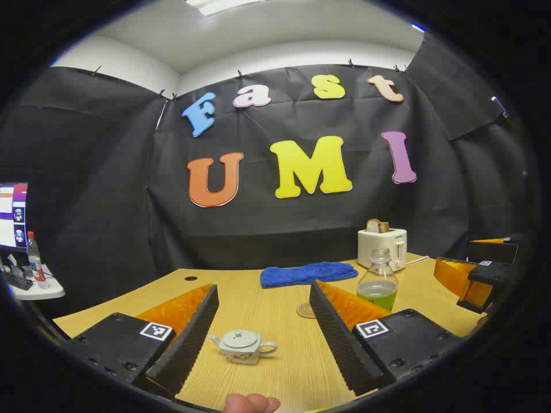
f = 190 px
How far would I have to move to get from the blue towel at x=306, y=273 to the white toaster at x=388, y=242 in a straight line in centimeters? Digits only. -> 29.5
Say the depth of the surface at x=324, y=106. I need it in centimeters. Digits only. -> 78.2
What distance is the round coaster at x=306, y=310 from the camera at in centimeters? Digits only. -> 35.3
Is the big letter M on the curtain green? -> No, it's yellow.
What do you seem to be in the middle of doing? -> Probably reaching for the small teapot.
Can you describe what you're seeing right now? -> My gripper jaws are over a wooden table holding a small teapot, a bottle of green liquid, a blue cloth and a toaster, with colourful letters on a black curtain behind.
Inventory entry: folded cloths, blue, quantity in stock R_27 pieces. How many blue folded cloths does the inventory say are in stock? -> The inventory lists R_27 pieces in stock.
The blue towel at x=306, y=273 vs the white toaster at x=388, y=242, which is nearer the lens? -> white toaster
